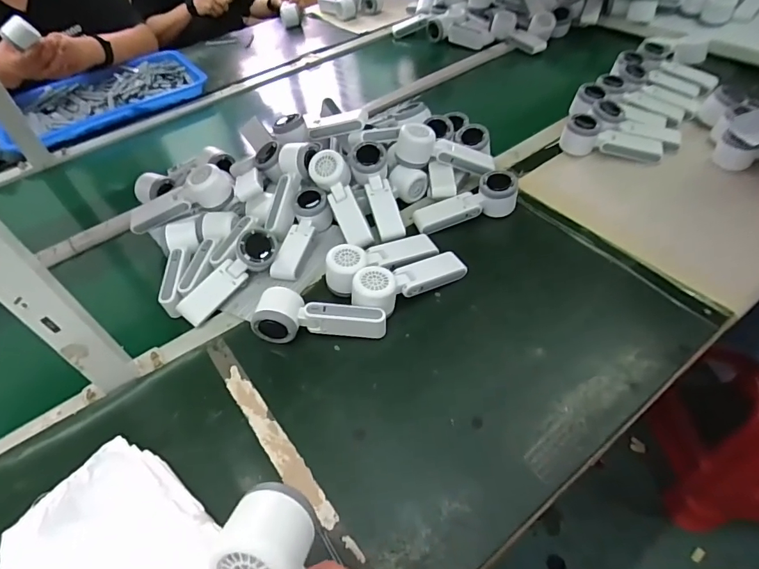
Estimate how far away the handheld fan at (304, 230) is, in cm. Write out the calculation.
Endpoints: (319, 189), (286, 280)
Real span ≈ 15.1 cm
Apparent span = √((319 − 286)² + (280 − 189)²) = 97 px
Focal length ≈ 450 px
Distance from the camera = focal length × real span / apparent span = 450 × 15.1 / 97 = 70.1 cm
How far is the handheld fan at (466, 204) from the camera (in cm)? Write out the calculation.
Endpoints: (413, 214), (518, 190)
Real span ≈ 16.9 cm
Apparent span = √((518 − 413)² + (214 − 190)²) = 108 px
Distance from the camera = focal length × real span / apparent span = 450 × 16.9 / 108 = 70.4 cm
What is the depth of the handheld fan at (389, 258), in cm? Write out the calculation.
Endpoints: (327, 285), (428, 237)
Real span ≈ 16.0 cm
Apparent span = √((428 − 327)² + (285 − 237)²) = 112 px
Distance from the camera = focal length × real span / apparent span = 450 × 16.0 / 112 = 64.3 cm
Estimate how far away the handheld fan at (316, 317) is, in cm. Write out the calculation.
Endpoints: (255, 308), (383, 336)
Real span ≈ 17.0 cm
Apparent span = √((383 − 255)² + (336 − 308)²) = 131 px
Distance from the camera = focal length × real span / apparent span = 450 × 17.0 / 131 = 58.4 cm
